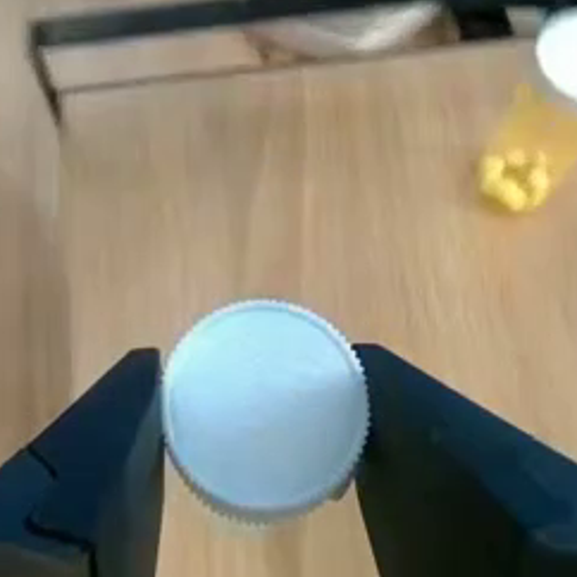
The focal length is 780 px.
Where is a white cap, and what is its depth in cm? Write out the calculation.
Location: (265, 404)
Opposite edges: (265, 301), (265, 520)
Span in the image = 520 − 301 = 219 px
Real span ≈ 2.7 cm
Depth = focal length × real span / span in the image = 780 × 2.7 / 219 = 9.6 cm
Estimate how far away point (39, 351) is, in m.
0.375
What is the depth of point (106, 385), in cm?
9.1
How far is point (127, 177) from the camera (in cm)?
24.4
